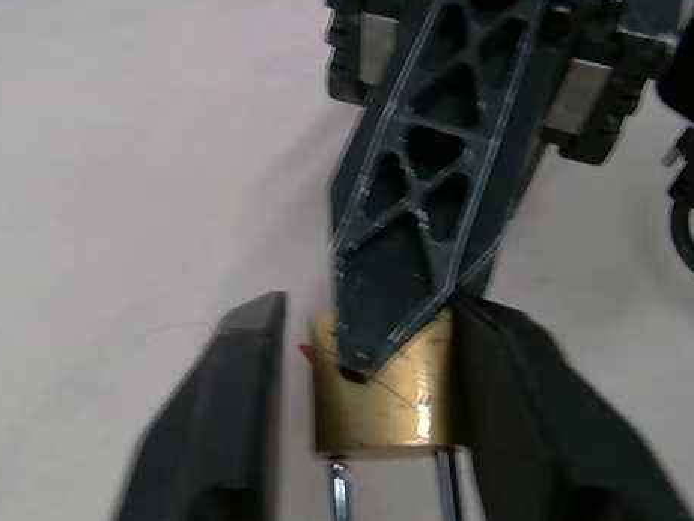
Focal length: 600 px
Query: How far is the brass padlock at (383, 401) from the spot at pixel (467, 136)? Tell me briefly.
Result: It comes to 43 mm.
Query: Given 140 mm, is the brass padlock at (383, 401) nearer the camera than that? Answer yes or no.
Result: yes
Query: What depth would a depth sensor at the camera report for the spot at pixel (416, 447)? Tell me briefly.
Result: Somewhere near 90 mm.
Query: Looking at this photo, what's the depth of the spot at pixel (535, 371)? Tell me briefly.
Result: Estimated at 76 mm.
Query: Say which is more distant from the camera: the spot at pixel (50, 411) or the spot at pixel (467, 136). Tell me briefly.
Result: The spot at pixel (50, 411), by depth.
